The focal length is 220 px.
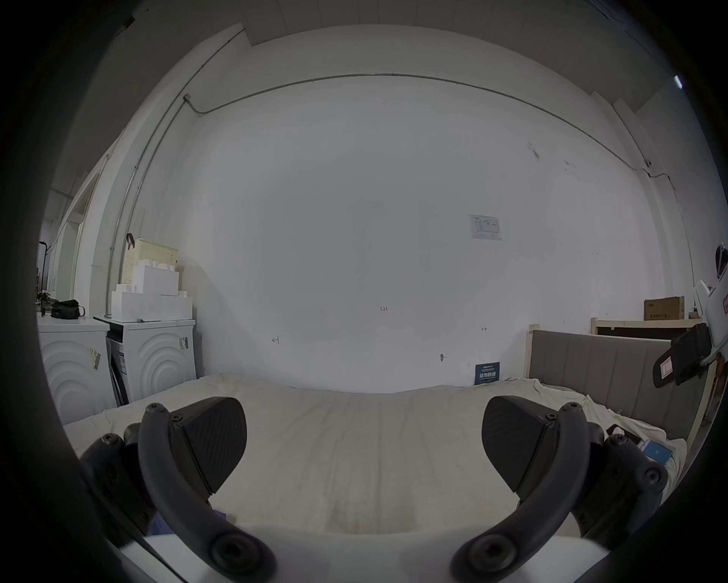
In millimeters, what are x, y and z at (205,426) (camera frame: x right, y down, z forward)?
(-58, 49, 54)

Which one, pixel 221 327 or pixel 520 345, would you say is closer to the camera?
pixel 520 345

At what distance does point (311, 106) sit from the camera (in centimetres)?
138.0

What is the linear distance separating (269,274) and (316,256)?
318mm

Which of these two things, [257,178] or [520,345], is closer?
[520,345]

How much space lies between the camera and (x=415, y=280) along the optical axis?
120.2 centimetres

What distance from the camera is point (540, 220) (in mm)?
1185

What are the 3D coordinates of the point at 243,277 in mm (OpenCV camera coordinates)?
(-783, -97, 1255)

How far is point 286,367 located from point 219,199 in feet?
4.428

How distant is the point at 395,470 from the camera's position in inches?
17.90

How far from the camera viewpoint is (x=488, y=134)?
1265 mm

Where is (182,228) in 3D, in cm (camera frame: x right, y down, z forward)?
(-152.2, -53.5, 132.6)

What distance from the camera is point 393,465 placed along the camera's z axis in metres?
0.479

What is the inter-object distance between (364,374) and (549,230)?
1.663m

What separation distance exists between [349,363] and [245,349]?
678 mm

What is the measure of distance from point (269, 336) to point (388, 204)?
1093 millimetres

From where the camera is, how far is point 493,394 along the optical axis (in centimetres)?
89.7

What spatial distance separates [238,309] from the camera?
123.8 centimetres

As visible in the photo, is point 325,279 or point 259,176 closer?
point 325,279

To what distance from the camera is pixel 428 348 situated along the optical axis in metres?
1.164

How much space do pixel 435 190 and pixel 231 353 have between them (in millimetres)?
1706
